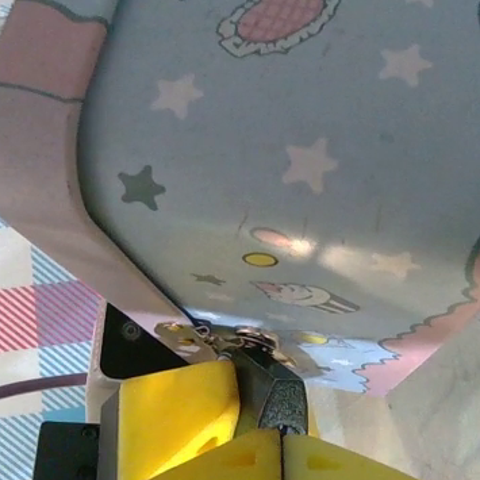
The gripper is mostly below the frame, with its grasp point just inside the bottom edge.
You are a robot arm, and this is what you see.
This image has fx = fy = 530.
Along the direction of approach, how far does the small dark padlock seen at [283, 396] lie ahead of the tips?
About 2.5 centimeters
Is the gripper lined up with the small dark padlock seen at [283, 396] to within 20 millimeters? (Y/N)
Y
